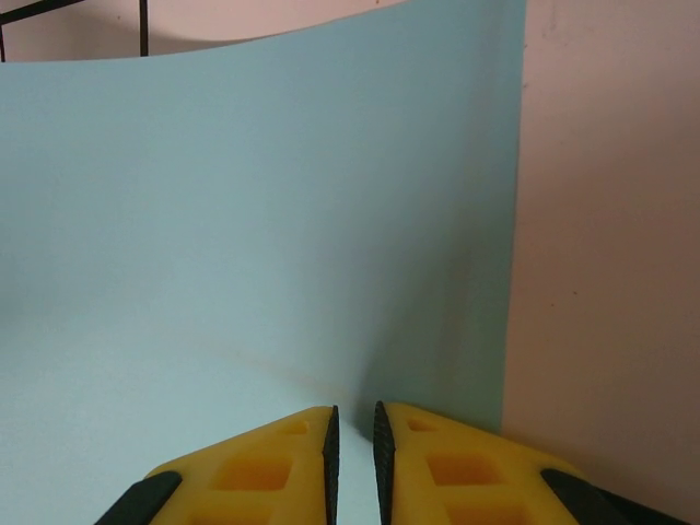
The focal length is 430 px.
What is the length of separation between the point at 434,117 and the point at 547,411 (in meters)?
0.056

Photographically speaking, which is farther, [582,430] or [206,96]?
[206,96]

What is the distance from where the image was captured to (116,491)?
0.563 ft

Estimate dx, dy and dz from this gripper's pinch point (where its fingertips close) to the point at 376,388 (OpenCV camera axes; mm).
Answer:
(4, -8, 0)

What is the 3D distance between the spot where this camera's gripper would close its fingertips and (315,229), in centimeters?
4.4

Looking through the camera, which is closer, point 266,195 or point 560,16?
point 560,16

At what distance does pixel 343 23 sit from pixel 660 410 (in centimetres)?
8.8

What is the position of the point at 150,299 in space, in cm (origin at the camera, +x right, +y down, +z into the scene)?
(-6.4, 1.0, 13.8)

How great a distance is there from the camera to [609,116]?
0.064m

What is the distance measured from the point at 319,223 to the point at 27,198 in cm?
15.5

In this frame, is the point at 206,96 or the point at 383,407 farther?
the point at 206,96

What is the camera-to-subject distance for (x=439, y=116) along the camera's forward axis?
78 mm

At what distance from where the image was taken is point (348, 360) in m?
0.096

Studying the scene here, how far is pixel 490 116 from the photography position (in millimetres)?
73

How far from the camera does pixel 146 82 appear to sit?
124 millimetres

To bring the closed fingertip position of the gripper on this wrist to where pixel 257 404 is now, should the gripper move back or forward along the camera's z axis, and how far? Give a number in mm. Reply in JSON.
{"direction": "forward", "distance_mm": 23}

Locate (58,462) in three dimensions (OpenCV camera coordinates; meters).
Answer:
(-0.136, 0.091, 0.200)

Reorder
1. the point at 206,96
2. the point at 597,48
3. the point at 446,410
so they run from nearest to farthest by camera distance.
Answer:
1. the point at 597,48
2. the point at 446,410
3. the point at 206,96

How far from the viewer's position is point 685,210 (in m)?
0.060

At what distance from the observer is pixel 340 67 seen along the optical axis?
0.088 metres

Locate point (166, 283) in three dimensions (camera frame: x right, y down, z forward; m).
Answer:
(-0.056, 0.005, 0.131)

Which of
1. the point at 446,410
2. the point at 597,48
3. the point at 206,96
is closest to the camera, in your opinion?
the point at 597,48

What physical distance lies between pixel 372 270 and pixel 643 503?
60 mm

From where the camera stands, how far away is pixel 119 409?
16.0 cm

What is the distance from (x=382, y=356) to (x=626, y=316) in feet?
0.148

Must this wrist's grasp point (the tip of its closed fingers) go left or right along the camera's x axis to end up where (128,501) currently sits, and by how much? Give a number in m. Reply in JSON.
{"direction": "left", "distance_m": 0.032}

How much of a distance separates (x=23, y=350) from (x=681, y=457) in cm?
25.1
